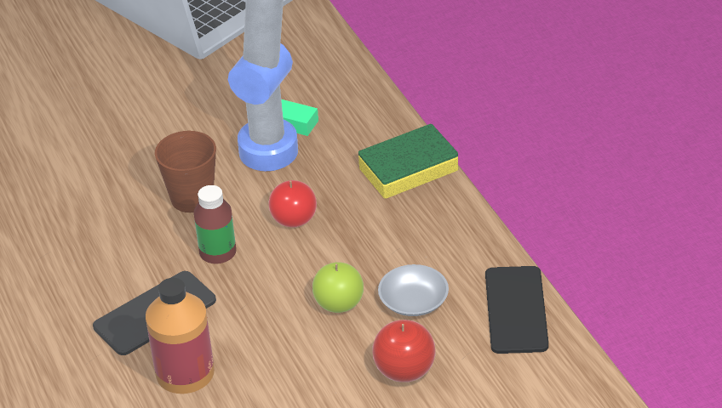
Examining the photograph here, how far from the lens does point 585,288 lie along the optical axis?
10.403 feet

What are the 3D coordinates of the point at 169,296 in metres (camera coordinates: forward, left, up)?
(2.102, 0.216, -0.104)

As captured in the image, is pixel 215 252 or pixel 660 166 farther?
pixel 660 166

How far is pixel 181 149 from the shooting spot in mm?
2420

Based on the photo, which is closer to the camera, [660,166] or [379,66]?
[379,66]

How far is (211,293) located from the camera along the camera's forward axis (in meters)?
2.29

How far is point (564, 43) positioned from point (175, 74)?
1.24 m

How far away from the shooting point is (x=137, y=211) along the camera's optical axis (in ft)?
7.95

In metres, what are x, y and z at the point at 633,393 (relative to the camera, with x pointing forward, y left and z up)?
(2.152, -0.314, -0.220)

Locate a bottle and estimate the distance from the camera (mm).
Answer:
(180, 339), 2122 mm

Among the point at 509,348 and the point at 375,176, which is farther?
the point at 375,176

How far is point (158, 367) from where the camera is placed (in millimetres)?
2168

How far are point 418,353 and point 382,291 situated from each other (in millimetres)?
152

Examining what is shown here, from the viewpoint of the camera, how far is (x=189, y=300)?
2.13 m

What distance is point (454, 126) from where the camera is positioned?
3.50m

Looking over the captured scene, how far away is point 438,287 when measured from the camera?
227.9cm

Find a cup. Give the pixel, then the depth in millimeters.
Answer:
[186,167], 2437 millimeters

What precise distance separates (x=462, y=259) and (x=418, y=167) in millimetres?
155

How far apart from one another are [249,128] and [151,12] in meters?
0.31
